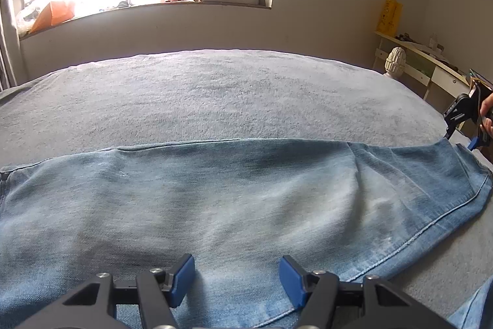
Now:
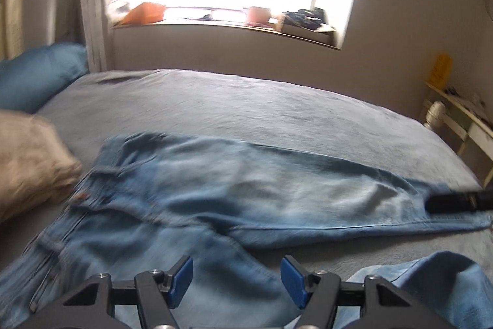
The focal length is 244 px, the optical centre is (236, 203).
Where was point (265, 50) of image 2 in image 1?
[186, 23]
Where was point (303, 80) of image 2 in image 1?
[234, 48]
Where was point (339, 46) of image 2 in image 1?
[269, 4]
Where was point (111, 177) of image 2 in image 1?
out of view
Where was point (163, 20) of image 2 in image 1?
[74, 16]
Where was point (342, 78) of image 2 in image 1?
[279, 38]
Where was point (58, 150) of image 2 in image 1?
out of view
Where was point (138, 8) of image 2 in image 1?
[46, 10]
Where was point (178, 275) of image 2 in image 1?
on the gripper
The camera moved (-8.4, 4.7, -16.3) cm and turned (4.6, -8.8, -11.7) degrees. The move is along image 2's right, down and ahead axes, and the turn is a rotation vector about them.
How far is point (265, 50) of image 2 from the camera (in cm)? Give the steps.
In image 1: (186, 23)
Lens distortion: too large to triangulate
Depth by eye ≈ 122.9 cm
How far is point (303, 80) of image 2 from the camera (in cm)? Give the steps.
In image 1: (234, 48)
Lens distortion: too large to triangulate
Depth by eye ≈ 132.6 cm
